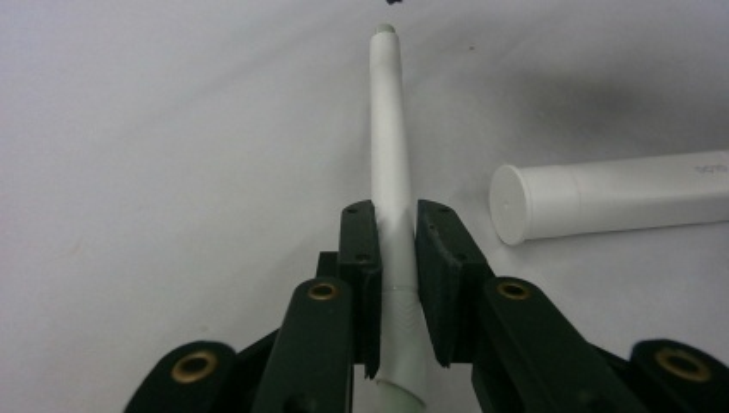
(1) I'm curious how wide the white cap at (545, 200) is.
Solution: Approximately 2.8 cm
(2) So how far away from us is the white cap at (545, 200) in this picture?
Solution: Approximately 11.6 cm
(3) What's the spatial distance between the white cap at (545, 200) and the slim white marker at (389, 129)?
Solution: Approximately 5.4 cm
